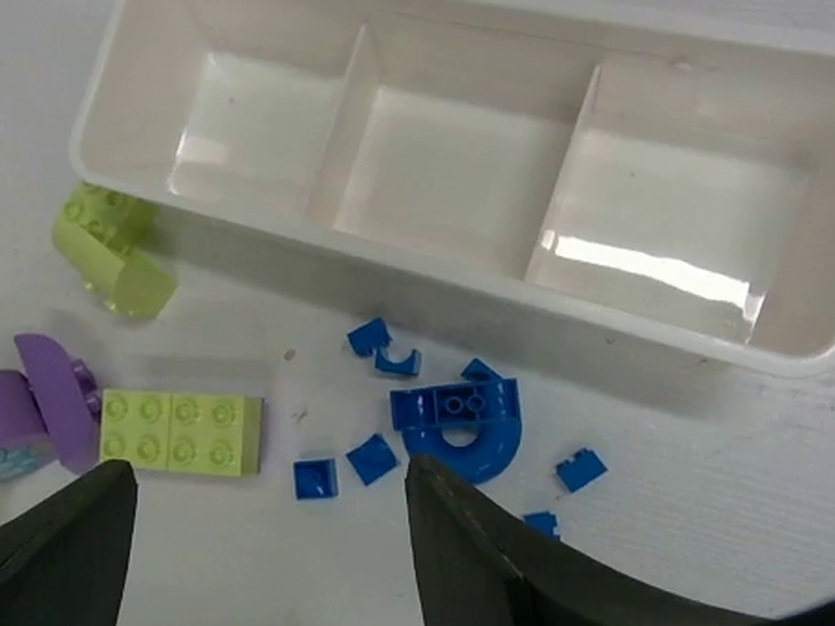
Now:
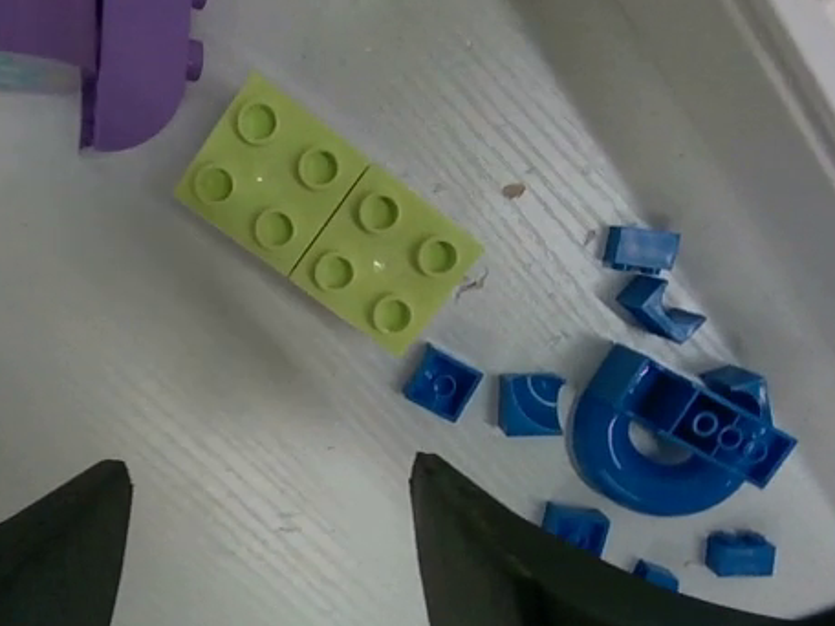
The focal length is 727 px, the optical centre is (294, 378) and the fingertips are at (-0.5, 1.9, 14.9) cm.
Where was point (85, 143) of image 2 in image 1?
[69, 469]
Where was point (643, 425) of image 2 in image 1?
[443, 428]
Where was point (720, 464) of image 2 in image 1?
[490, 420]
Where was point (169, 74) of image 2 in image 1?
[80, 414]
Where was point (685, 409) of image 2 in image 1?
[435, 404]
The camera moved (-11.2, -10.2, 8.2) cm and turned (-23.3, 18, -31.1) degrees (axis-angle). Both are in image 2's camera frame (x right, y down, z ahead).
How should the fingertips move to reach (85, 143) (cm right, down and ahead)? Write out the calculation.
Same point in image 1: (69, 469)
Lens distortion: small
Without the rotation = (69, 469) rotated by (23.3, -18, 31.1) degrees = (-168, -71)
Shift in x = -168 - 85 = -253 px
Pixels from centre = -168 - 294 = -462 px
Depth = (focal length * move right - pixels from centre * move ahead) / shift = (727 * (-11.2) - (-462) * 8.2) / (-253) = (-8142.4 - (-3788.4)) / (-253) = -4354 / (-253) = 17.2 cm
Right of the camera = (x - centre x) * depth / focal length = (85 - 294) * 17.2 / 727 = -4.9 cm
Down from the camera = (y - centre y) * depth / focal length = (143 - 378) * 17.2 / 727 = -5.6 cm
Offset = (right, down, depth) - fingertips = (-4.9, -5.6, 17.2) - (-0.5, 1.9, 14.9) = (-4.4, -7.5, 2.3) cm
Is that point where the fingertips would close? no
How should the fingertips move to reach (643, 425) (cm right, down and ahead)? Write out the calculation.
Same point in image 1: (443, 428)
Lens distortion: small
Without the rotation = (443, 428) rotated by (23.3, -18, 31.1) degrees = (255, 147)
Shift in x = 255 - 643 = -388 px
Pixels from centre = 255 - 294 = -39 px
Depth = (focal length * move right - pixels from centre * move ahead) / shift = (727 * (-11.2) - (-39) * 8.2) / (-388) = (-8142.4 - (-319.8)) / (-388) = -7822.6 / (-388) = 20.2 cm
Right of the camera = (x - centre x) * depth / focal length = (643 - 294) * 20.2 / 727 = 9.7 cm
Down from the camera = (y - centre y) * depth / focal length = (425 - 378) * 20.2 / 727 = 1.3 cm
Offset = (right, down, depth) - fingertips = (9.7, 1.3, 20.2) - (-0.5, 1.9, 14.9) = (10.2, -0.6, 5.3) cm
Is that point where the fingertips would close? no
